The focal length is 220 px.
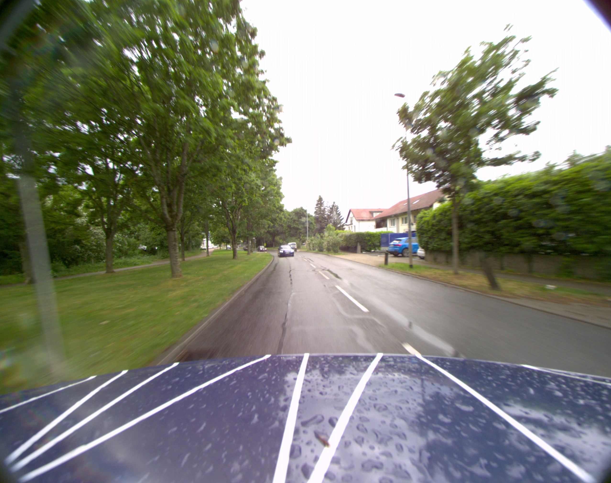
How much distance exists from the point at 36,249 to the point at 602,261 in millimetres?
29770

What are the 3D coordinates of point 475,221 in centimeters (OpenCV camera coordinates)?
(740, -86, 939)

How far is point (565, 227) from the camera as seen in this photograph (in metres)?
6.32

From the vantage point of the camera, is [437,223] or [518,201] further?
[437,223]

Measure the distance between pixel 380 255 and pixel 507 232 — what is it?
1351cm

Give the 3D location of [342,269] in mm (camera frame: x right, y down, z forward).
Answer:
(2098, 1600, 12295)

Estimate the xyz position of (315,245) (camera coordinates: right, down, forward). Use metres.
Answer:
(1.71, 0.71, 36.17)

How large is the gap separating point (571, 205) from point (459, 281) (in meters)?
3.55

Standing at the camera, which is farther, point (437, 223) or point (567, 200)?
point (437, 223)

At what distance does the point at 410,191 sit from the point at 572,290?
260 inches

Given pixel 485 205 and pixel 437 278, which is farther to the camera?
pixel 485 205

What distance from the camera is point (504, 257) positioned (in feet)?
28.2

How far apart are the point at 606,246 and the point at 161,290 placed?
13.2m

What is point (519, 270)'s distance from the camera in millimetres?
8072

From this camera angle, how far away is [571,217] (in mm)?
6191

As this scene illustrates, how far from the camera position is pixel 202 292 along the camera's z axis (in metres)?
7.44

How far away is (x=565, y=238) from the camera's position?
6725 mm

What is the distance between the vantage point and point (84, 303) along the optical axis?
6.07 meters

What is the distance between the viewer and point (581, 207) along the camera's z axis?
233 inches

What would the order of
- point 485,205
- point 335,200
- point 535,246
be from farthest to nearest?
point 335,200 → point 485,205 → point 535,246

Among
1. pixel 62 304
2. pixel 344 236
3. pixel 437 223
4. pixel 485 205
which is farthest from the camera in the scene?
pixel 344 236

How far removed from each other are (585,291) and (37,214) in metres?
24.2

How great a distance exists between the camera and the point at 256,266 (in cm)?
1507
